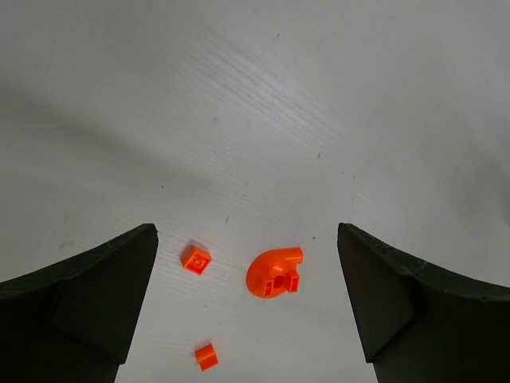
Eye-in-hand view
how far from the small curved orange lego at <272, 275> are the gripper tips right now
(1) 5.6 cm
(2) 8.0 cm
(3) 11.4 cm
3
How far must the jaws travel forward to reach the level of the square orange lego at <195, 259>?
2.4 cm
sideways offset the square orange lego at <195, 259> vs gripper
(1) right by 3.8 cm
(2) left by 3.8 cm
2
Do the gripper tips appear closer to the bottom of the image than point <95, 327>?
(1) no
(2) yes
1
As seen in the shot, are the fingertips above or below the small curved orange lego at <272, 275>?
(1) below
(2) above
2
